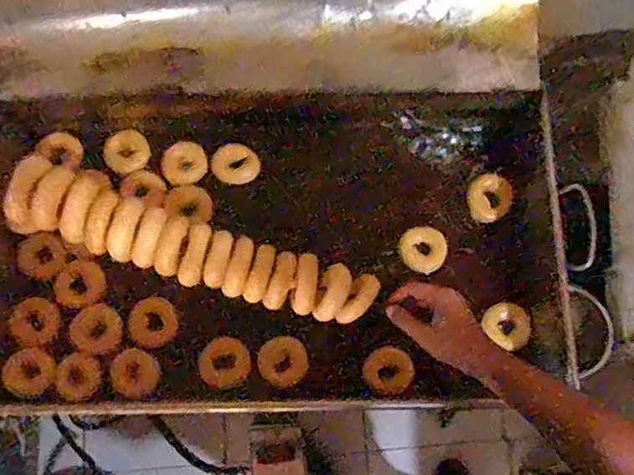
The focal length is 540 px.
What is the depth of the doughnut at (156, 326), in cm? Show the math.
Endpoints: (152, 296), (152, 349)
True span ~ 8.5 cm
Apparent span = 349 - 296 = 53 px
Distance from the camera = focal length * true span / apparent span = 540 * 8.5 / 53 = 86.6 cm
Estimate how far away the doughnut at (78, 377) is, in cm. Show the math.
Endpoints: (77, 352), (77, 402)
True span ~ 7.8 cm
Apparent span = 402 - 352 = 50 px
Distance from the camera = focal length * true span / apparent span = 540 * 7.8 / 50 = 84.2 cm
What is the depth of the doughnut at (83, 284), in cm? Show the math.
Endpoints: (53, 285), (107, 285)
True span ~ 8.7 cm
Apparent span = 107 - 53 = 54 px
Distance from the camera = focal length * true span / apparent span = 540 * 8.7 / 54 = 87.0 cm
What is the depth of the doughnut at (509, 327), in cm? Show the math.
Endpoints: (481, 327), (531, 327)
True span ~ 7.8 cm
Apparent span = 531 - 481 = 50 px
Distance from the camera = focal length * true span / apparent span = 540 * 7.8 / 50 = 84.2 cm
